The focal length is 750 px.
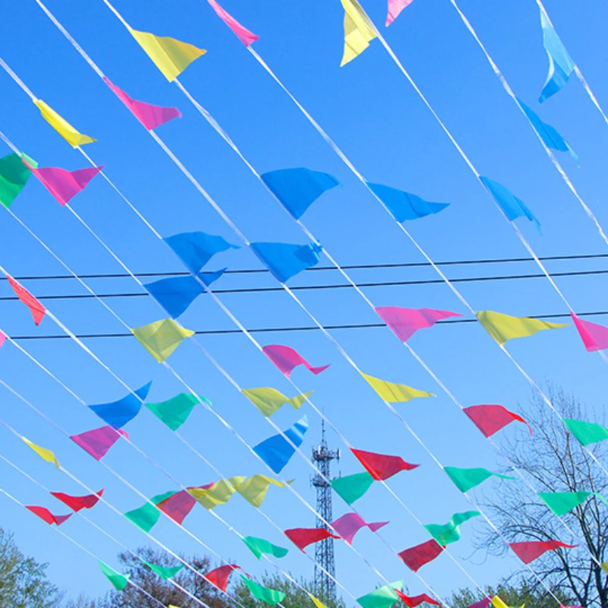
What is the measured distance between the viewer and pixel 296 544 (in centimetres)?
603

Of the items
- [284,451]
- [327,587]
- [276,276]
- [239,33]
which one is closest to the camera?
[239,33]

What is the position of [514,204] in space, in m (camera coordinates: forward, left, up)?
(4.30, -1.20, 0.57)

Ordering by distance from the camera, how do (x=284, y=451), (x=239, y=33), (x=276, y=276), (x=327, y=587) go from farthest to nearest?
(x=327, y=587)
(x=284, y=451)
(x=276, y=276)
(x=239, y=33)

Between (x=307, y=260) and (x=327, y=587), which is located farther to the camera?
(x=327, y=587)

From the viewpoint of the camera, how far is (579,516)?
12477 mm

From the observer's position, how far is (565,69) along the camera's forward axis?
3854 millimetres

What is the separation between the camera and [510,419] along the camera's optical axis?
494cm

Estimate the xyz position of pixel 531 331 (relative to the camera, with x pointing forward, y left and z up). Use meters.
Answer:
(4.65, -1.40, -0.17)

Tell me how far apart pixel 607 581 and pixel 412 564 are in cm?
824

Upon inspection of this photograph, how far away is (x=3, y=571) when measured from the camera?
18.5 m

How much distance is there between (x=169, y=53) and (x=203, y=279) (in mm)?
1562

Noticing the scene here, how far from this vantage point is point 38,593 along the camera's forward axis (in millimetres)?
19719

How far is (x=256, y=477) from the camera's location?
6145mm

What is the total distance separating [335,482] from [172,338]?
1560 mm

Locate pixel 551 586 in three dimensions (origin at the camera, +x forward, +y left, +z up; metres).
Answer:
(12.89, -4.23, -4.83)

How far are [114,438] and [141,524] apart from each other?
89cm

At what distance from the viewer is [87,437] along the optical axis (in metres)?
5.80

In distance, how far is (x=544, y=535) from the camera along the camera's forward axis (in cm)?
1272

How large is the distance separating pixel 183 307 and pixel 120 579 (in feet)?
9.99

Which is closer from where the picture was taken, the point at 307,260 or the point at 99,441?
the point at 307,260

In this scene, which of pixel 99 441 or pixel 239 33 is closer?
pixel 239 33

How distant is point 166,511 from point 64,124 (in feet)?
11.0
